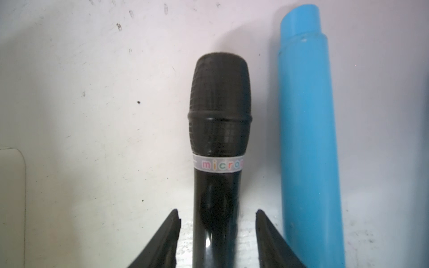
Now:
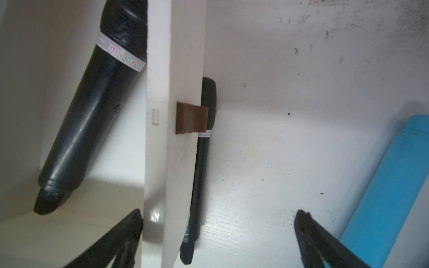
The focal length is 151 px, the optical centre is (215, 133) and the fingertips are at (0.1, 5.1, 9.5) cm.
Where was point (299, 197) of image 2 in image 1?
[190, 202]
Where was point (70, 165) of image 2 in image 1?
out of view
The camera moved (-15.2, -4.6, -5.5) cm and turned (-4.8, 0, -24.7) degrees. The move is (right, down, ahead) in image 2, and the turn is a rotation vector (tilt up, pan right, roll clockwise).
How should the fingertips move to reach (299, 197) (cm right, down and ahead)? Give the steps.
In image 1: (190, 202)
Lens distortion: small
Without the rotation = (190, 202) rotated by (4.8, 0, 24.7) degrees = (168, 172)
Parallax in x = 168 - 299 = -131 px
Pixels from centre = 168 - 215 = -47 px
Depth = (focal length * move right - pixels from centre * move ahead) / parallax = (151 * (-15.2) - (-47) * (-5.5)) / (-131) = (-2295.2 - 258.5) / (-131) = -2553.7 / (-131) = 19.5 cm
Right of the camera: about 10.8 cm
Down from the camera: about 7.8 cm
Offset = (right, down, depth) - fingertips = (10.8, 7.8, 19.5) - (0.1, 5.1, 9.5) = (10.7, 2.7, 10.0) cm
Between the fingers? no
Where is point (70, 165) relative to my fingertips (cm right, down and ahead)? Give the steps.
In image 1: out of view, so can't triangulate
Depth by eye: about 20.5 cm
Right of the camera: about -19.8 cm
Down from the camera: about 4.2 cm
Offset = (right, down, depth) - fingertips = (-19.8, 4.2, 20.5) - (0.1, 5.1, 9.5) = (-19.9, -0.9, 11.0) cm
Between the fingers? no
